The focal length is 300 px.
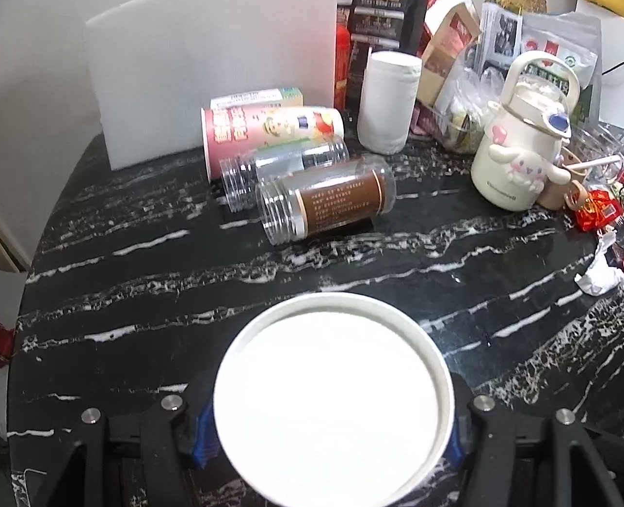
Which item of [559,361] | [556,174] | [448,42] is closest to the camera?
[559,361]

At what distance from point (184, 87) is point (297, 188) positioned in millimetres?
261

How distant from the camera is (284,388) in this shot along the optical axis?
0.07m

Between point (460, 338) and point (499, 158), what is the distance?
0.630ft

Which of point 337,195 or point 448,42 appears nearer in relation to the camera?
point 337,195

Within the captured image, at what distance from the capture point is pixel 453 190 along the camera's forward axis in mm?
341

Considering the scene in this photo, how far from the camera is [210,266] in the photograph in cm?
26.2

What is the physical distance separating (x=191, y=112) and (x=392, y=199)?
11.98 inches

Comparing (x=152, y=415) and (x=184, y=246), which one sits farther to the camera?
(x=184, y=246)

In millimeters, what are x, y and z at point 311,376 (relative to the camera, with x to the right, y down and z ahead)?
(0, 32, 73)

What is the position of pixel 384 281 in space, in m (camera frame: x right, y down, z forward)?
(0.063, 0.024, 0.252)

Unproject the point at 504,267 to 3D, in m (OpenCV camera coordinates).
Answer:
(0.199, 0.013, 0.262)

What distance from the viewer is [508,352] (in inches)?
8.00

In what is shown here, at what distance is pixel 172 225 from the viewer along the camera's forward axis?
298 millimetres

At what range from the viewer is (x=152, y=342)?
21.2cm

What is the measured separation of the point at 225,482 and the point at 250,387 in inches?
5.70

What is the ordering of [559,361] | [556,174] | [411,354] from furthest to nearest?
1. [556,174]
2. [559,361]
3. [411,354]

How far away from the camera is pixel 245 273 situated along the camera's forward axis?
258 mm

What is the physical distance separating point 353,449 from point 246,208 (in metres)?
0.27

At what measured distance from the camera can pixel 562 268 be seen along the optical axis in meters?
0.26

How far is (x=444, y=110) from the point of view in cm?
37.4

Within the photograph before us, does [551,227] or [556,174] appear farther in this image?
[551,227]

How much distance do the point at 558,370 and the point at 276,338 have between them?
267 millimetres
